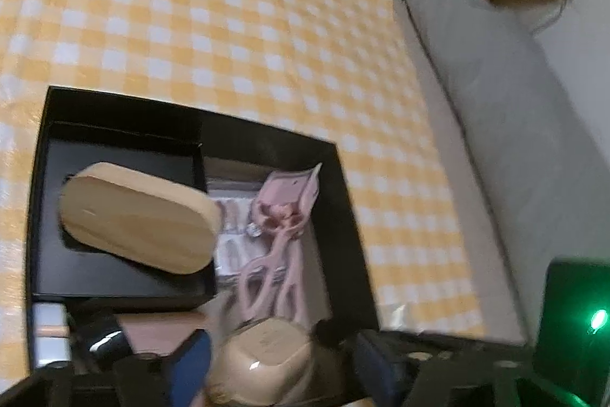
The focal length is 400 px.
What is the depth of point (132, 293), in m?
0.202
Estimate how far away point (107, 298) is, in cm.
18.5
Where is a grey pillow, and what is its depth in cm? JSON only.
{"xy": [551, 190], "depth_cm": 51.1}
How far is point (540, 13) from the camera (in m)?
0.728
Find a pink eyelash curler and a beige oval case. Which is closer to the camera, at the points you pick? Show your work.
Pink eyelash curler: pixel (281, 207), depth ≈ 27.9 cm
Beige oval case: pixel (140, 217), depth ≈ 18.9 cm
Comparison: 18.9 < 27.9
Answer: beige oval case
